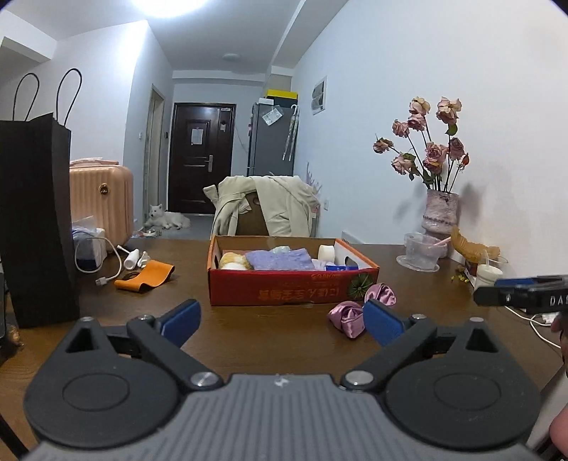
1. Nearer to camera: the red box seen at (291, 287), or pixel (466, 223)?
the red box seen at (291, 287)
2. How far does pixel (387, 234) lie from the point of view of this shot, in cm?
132.2 centimetres
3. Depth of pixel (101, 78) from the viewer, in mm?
2038 millimetres
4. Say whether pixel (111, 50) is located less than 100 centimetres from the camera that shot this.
no
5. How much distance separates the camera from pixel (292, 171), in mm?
3284 millimetres
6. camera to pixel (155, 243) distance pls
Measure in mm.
742 millimetres
